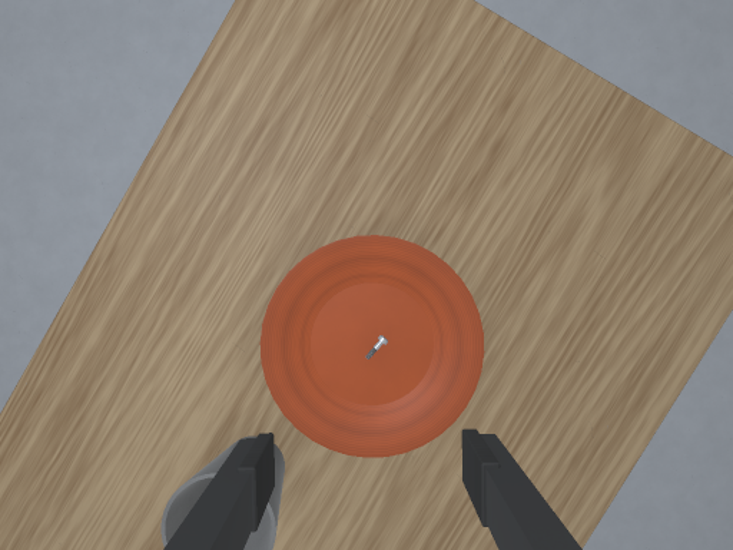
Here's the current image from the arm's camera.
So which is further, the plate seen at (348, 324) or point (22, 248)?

Point (22, 248), I'd say.

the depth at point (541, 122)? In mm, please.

382 millimetres, roughly.

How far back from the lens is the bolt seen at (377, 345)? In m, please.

0.379 metres.

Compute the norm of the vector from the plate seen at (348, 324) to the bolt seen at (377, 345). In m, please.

It's about 0.033 metres.

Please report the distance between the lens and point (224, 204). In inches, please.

Around 15.2 inches.

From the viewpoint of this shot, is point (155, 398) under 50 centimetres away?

Yes

